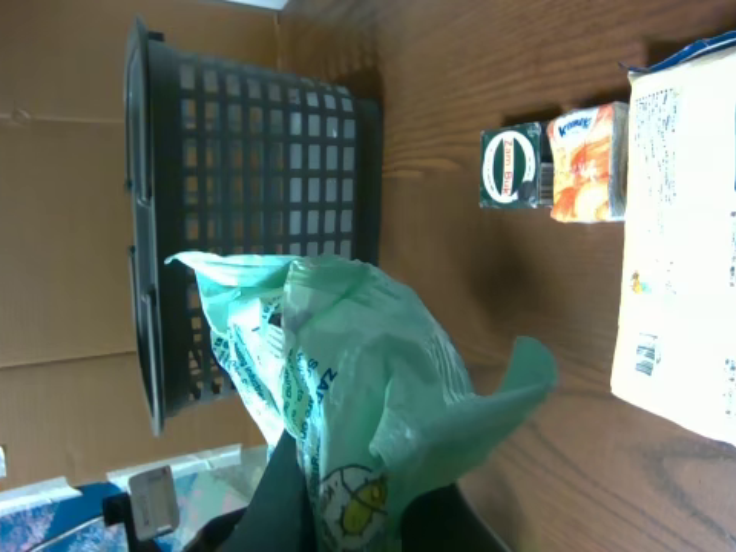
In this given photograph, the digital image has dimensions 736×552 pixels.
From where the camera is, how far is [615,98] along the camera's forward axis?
339mm

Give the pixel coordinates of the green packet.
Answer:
(348, 376)

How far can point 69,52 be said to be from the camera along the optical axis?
743mm

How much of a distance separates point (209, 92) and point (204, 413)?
60.3 cm

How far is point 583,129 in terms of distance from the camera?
0.32 m

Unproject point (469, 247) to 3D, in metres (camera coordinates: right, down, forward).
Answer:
(0.095, -0.027, 0.473)

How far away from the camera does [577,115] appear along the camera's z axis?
329mm

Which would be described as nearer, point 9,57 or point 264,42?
point 9,57

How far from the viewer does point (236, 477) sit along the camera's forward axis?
35.99 inches

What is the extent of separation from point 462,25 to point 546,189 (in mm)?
200

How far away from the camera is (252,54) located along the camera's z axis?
853 millimetres

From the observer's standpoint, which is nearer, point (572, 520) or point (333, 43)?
point (572, 520)

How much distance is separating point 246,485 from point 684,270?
0.86 meters

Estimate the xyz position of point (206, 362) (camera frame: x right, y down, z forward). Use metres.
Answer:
(-0.175, 0.094, 0.530)

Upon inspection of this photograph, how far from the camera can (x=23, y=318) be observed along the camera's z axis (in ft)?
2.44

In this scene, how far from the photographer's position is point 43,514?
0.78m

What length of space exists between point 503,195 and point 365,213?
9.20 inches

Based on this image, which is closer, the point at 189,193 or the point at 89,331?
the point at 189,193
